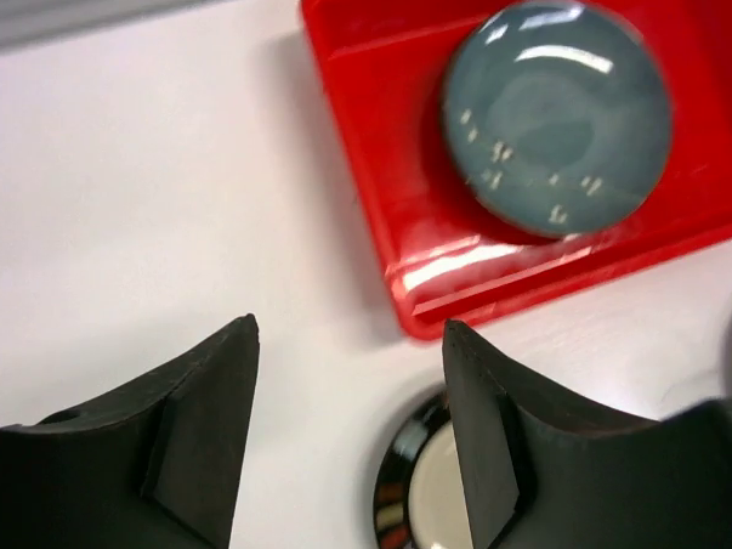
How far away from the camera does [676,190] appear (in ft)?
1.518

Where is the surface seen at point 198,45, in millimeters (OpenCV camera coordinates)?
(-152, -208, 430)

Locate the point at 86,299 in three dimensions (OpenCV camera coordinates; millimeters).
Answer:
(-238, 21, 407)

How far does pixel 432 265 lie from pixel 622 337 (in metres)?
0.200

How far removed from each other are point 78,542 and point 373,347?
0.370 metres

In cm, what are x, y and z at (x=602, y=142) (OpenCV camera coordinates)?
(21.5, -12.0, 42.4)

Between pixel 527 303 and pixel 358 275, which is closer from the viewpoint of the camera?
pixel 527 303

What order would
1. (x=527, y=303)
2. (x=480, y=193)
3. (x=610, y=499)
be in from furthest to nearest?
(x=480, y=193) → (x=527, y=303) → (x=610, y=499)

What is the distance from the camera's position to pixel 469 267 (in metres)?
0.437

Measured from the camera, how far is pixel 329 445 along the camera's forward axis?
1.371 feet

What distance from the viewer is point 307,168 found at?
43.1cm

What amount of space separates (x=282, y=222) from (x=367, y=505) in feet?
0.854

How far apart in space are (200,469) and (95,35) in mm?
461

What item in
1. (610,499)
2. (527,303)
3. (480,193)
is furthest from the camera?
(480,193)

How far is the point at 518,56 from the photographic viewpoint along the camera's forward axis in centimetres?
42.8

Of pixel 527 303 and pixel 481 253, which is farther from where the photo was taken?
pixel 481 253

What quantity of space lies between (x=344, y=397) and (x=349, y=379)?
0.016 meters

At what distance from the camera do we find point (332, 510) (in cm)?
41.4

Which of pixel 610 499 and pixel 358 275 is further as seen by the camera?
pixel 358 275

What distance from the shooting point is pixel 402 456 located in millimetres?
405

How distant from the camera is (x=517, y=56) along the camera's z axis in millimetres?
428

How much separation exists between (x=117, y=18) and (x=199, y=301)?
0.871ft

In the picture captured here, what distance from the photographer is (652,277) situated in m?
0.459
